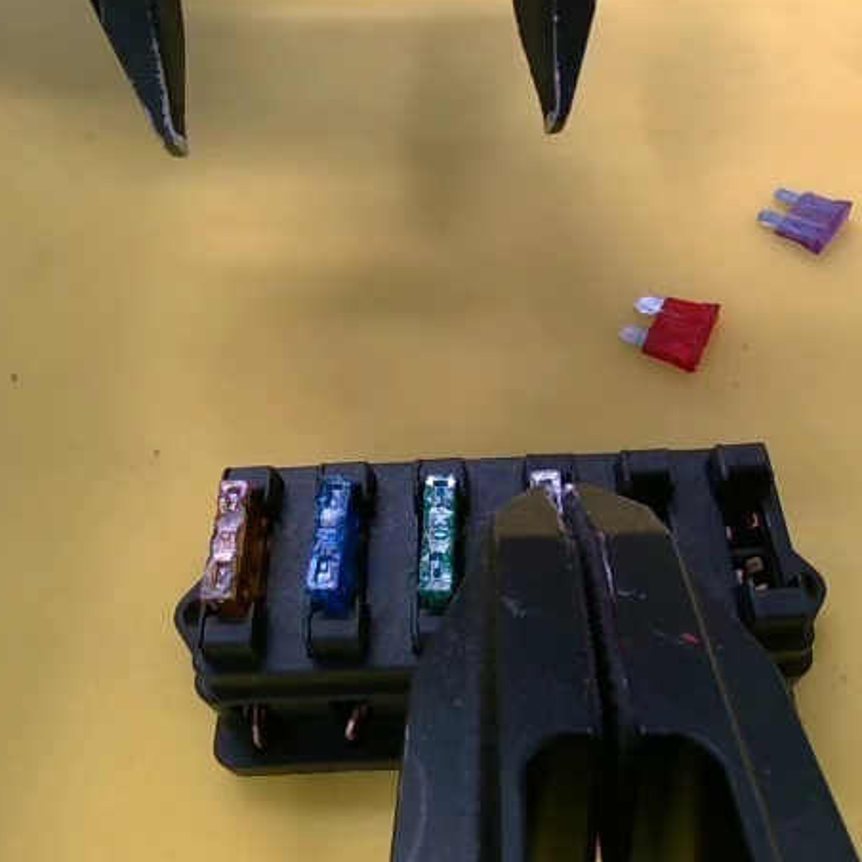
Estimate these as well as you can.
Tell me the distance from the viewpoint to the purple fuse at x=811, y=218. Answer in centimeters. The purple fuse at x=811, y=218 sits about 17.6 centimeters away.
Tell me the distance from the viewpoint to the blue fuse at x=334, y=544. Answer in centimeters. The blue fuse at x=334, y=544 sits about 10.9 centimeters away.
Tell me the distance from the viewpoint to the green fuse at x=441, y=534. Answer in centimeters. The green fuse at x=441, y=534 sits about 11.1 centimeters away.
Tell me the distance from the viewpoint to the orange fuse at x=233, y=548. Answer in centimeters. The orange fuse at x=233, y=548 sits about 10.9 centimeters away.
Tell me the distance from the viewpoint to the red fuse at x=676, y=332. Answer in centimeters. The red fuse at x=676, y=332 sits about 15.8 centimeters away.
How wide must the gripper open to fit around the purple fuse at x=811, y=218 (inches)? About 0.7 inches.
